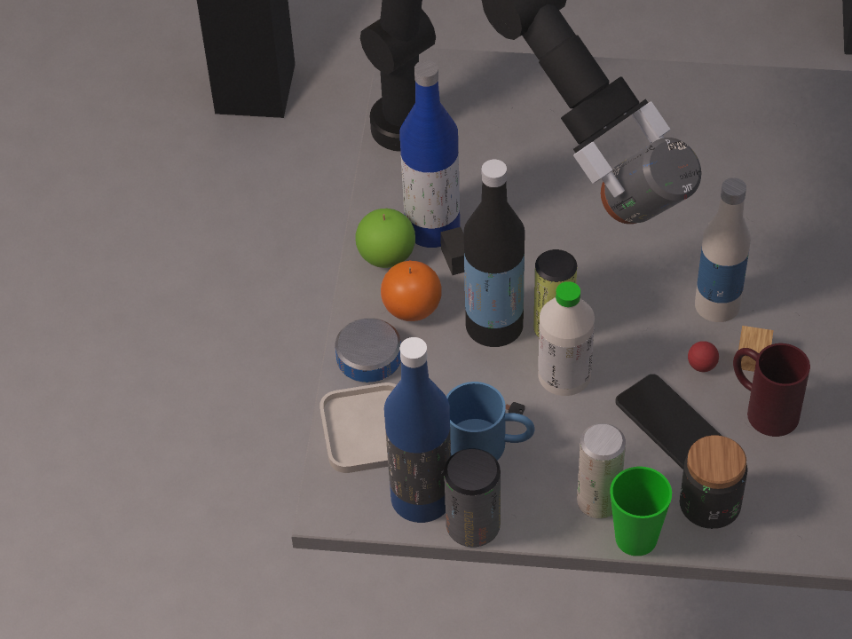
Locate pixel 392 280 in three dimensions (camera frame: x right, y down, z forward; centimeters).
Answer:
(-4.3, -5.0, 253.4)

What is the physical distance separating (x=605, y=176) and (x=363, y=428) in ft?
1.46

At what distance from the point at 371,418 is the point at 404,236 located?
0.26m

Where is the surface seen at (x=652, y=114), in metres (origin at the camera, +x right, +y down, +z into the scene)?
(0.276, -0.250, 2.379)

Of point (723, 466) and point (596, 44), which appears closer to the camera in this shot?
point (723, 466)

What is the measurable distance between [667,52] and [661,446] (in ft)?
5.64

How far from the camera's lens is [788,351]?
2.41 m

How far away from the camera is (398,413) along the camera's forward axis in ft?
7.33

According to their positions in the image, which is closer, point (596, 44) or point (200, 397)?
point (200, 397)

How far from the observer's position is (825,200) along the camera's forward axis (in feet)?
8.82

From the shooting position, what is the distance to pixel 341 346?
251.1 centimetres

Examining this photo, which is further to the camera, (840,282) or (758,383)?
(840,282)

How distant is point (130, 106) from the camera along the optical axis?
3.94 metres

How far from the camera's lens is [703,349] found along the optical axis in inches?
97.87

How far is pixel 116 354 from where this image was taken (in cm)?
354.9

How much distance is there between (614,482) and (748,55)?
189.2 centimetres

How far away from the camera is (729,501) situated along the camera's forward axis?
2.32 meters
